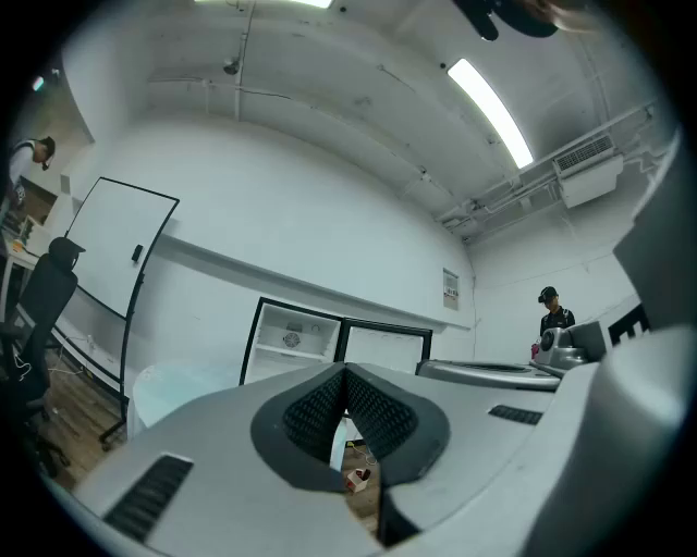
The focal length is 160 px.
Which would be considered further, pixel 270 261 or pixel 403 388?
pixel 270 261

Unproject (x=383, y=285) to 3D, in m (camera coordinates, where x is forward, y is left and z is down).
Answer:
(1.596, -0.343, 0.067)

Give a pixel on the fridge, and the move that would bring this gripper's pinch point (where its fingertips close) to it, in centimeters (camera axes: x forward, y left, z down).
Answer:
(295, 341), offset (76.2, 30.9, 29.9)

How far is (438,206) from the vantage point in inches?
86.84

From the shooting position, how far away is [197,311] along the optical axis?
958 mm

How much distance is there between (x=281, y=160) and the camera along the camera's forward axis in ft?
4.655

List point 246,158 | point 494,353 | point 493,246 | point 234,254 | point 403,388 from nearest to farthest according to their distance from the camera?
point 403,388 → point 234,254 → point 246,158 → point 494,353 → point 493,246

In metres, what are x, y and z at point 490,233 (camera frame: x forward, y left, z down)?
(2.356, -2.534, -0.818)

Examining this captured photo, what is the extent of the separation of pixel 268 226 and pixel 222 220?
37.3 cm

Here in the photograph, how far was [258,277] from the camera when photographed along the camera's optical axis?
121.6cm

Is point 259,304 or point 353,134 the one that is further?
point 353,134

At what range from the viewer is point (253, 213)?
3.885 feet

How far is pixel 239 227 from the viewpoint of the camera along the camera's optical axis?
3.647 feet

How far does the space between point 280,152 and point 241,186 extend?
2.092 ft

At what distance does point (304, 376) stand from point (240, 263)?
1.293 m

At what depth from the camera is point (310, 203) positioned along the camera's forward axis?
144.5 centimetres

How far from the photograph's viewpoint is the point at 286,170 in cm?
141.8

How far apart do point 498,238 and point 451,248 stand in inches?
37.54
